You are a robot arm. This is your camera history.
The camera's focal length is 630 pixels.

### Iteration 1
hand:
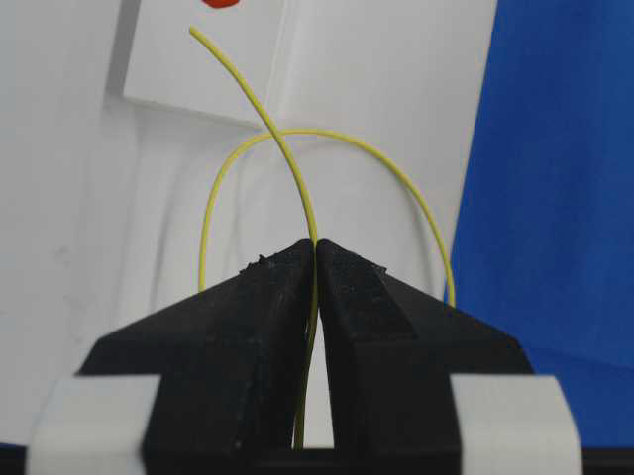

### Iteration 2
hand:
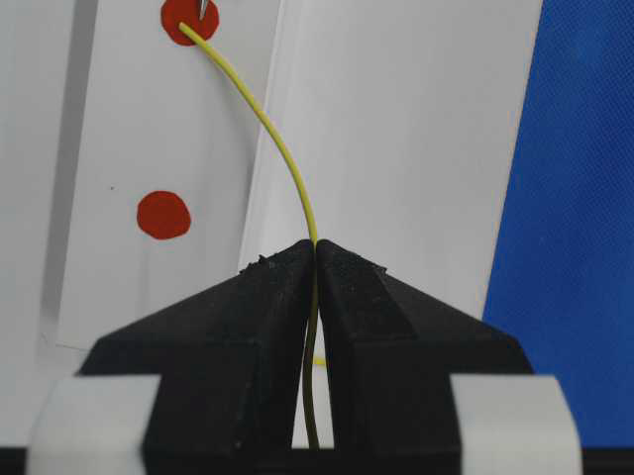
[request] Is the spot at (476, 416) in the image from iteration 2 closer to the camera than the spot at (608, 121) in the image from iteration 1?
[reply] yes
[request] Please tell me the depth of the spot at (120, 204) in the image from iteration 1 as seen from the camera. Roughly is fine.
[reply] ~27 cm
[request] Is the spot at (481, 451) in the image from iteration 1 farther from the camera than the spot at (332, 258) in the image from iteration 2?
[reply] no
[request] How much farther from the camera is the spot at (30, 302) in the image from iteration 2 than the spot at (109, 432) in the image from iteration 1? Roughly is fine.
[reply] 16 cm
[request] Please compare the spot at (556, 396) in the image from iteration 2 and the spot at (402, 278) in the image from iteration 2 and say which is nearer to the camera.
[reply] the spot at (556, 396) in the image from iteration 2
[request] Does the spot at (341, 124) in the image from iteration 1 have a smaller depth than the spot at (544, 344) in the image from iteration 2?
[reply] no
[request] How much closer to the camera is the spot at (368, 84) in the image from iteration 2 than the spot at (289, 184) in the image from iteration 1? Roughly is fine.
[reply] 6 cm
